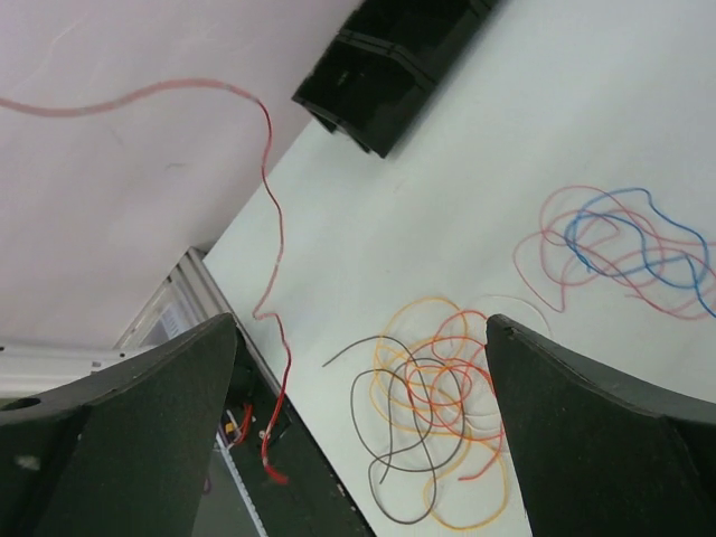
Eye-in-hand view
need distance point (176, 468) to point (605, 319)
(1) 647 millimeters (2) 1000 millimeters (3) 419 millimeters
(3) 419 millimeters
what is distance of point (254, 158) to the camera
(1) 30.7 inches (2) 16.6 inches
(1) 30.7 inches
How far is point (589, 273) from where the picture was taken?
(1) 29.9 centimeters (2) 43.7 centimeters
(2) 43.7 centimeters
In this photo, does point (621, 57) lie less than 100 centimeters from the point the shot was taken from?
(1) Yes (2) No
(1) Yes
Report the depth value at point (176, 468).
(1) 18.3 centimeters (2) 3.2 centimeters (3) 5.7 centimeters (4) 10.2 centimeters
(4) 10.2 centimeters
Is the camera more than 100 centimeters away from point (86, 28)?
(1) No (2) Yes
(1) No
